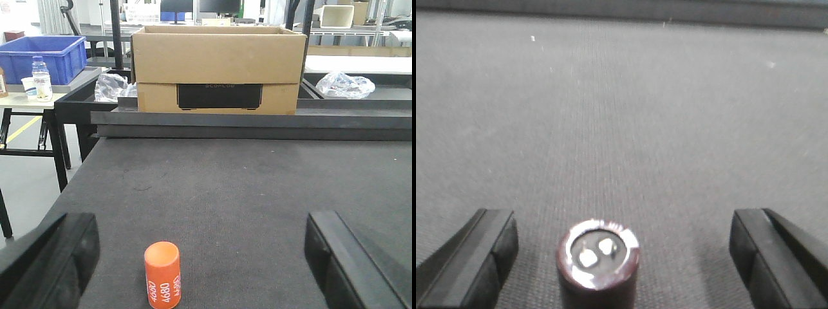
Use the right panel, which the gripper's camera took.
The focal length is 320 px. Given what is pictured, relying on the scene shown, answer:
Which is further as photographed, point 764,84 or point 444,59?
point 764,84

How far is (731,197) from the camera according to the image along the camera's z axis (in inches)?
7.59

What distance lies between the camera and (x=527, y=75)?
29.6 cm

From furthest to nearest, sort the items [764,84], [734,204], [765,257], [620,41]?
[620,41] → [764,84] → [734,204] → [765,257]

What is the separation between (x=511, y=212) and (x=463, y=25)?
1.182 ft

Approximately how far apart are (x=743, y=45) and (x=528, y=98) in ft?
1.046

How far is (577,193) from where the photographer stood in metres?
0.179

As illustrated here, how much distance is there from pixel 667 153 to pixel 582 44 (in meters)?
0.215

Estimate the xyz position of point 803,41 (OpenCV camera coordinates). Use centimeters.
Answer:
(27.6, -15.9, 48.7)

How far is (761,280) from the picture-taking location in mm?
80

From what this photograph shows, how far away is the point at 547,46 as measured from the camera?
360 millimetres

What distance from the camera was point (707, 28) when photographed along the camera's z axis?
488 mm

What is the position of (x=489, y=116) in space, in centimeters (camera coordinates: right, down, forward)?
(-9.7, -2.2, 23.5)

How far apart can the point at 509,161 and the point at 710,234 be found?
125 mm

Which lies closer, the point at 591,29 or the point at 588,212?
the point at 588,212

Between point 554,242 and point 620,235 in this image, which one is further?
point 554,242

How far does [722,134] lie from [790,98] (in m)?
0.118

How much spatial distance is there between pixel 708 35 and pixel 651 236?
0.378m

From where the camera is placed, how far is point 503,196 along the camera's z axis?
173 millimetres

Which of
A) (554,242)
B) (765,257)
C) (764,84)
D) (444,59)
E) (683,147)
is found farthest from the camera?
(764,84)

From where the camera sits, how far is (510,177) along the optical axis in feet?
0.609

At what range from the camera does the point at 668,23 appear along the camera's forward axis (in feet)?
1.623

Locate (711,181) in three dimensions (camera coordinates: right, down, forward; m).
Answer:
(0.057, 0.023, 0.202)
